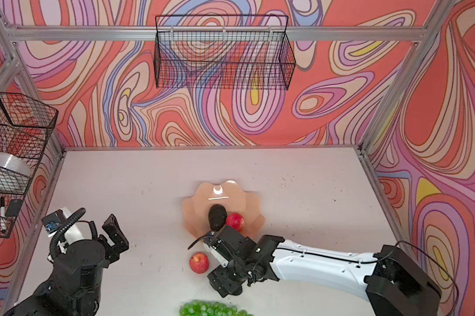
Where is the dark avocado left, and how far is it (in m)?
(217, 214), 0.987 m
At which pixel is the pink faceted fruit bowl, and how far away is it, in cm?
(195, 207), 102.1 cm
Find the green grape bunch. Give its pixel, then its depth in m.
(193, 315), 0.803 m
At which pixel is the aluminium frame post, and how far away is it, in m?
(424, 43), 0.934 m
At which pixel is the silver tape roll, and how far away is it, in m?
(19, 164), 0.748 m
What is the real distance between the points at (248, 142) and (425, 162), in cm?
58.1
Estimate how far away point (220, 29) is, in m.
0.909
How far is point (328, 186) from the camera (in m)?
1.126
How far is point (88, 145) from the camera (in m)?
1.263
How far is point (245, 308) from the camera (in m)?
0.851
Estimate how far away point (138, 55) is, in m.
0.996
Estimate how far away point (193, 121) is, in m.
1.191
